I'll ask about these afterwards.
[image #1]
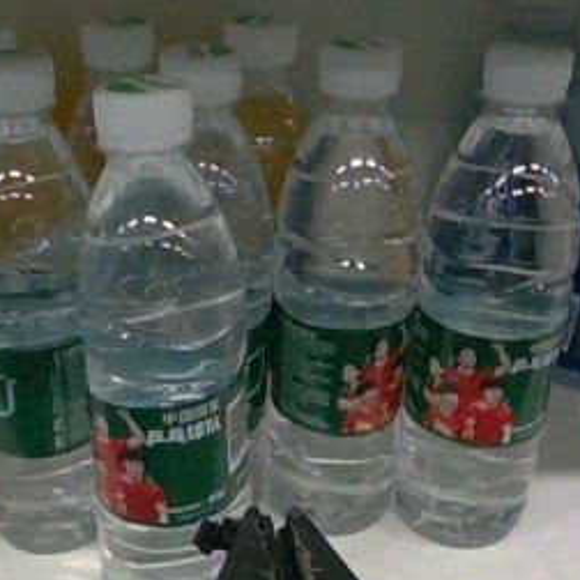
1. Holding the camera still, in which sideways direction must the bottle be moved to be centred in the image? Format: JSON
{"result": "left"}
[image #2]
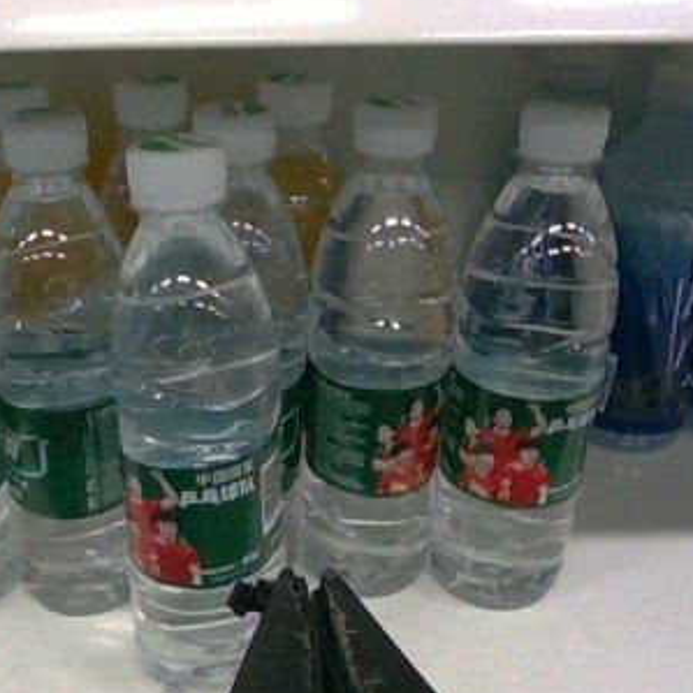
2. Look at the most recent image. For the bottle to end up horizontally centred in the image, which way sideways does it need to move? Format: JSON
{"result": "left"}
